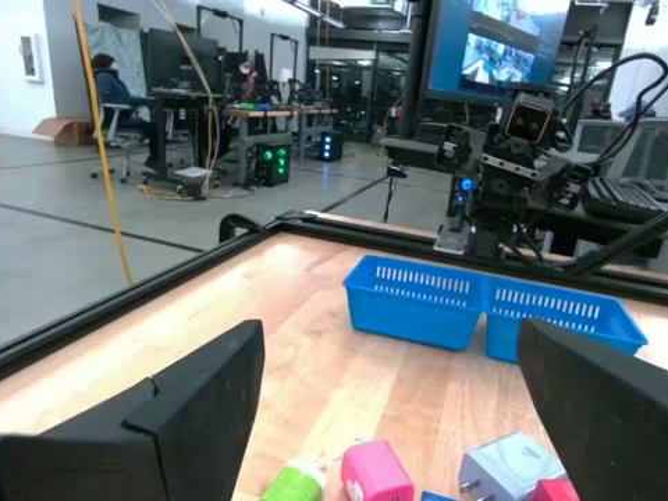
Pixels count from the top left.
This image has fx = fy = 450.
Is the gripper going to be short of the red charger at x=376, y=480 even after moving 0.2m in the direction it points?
No.
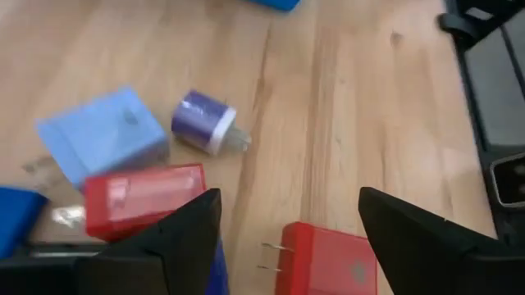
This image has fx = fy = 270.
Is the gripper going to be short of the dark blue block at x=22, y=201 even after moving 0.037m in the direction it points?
No.
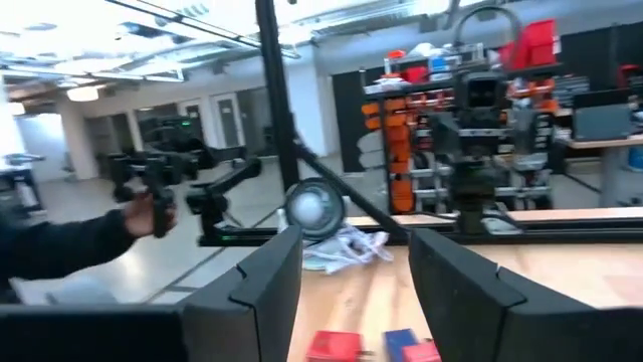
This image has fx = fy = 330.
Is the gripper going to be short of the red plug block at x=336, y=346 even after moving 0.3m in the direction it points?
No.
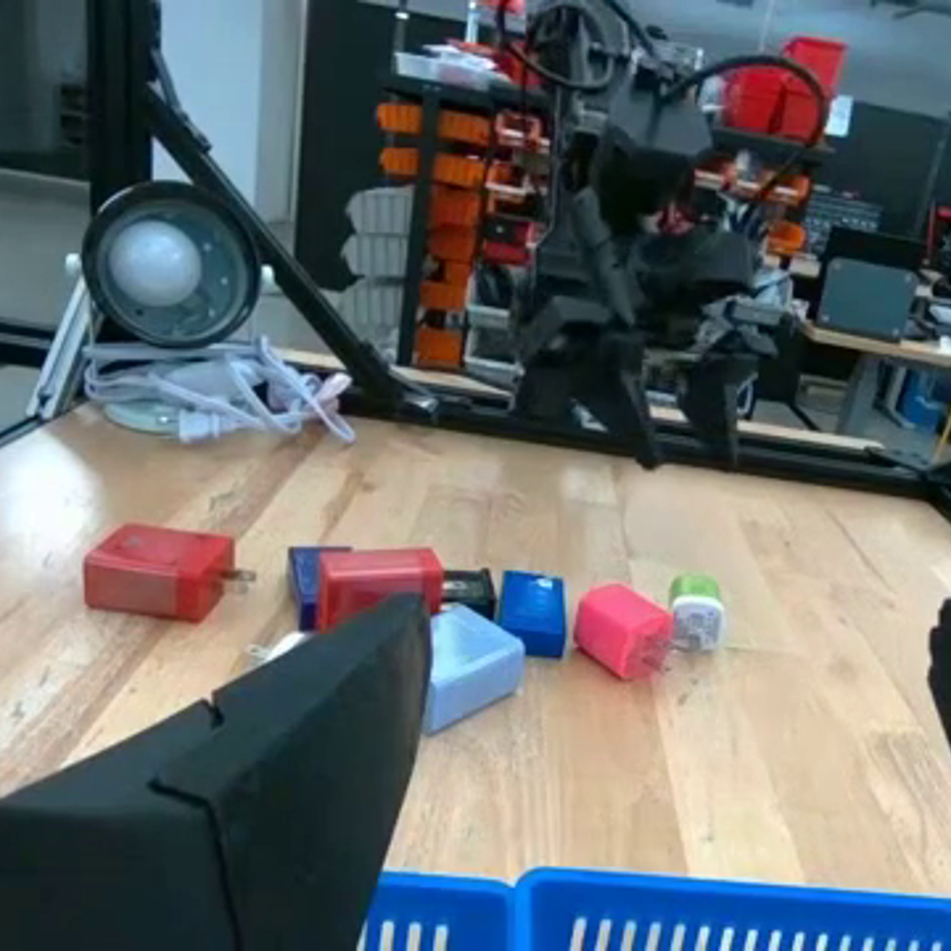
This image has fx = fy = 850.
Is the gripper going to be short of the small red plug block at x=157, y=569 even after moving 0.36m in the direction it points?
No.
